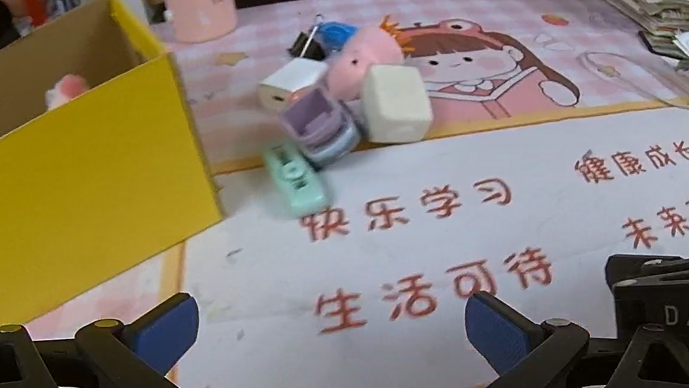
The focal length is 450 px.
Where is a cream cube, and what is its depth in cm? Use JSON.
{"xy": [396, 103], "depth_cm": 29.9}
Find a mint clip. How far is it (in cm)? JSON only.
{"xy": [295, 174], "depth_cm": 28.0}
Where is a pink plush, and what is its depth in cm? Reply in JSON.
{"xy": [366, 54], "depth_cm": 34.3}
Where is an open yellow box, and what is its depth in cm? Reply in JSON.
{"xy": [31, 159], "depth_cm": 18.0}
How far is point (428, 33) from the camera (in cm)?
47.0
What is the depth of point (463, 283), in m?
0.229
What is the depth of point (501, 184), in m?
0.283
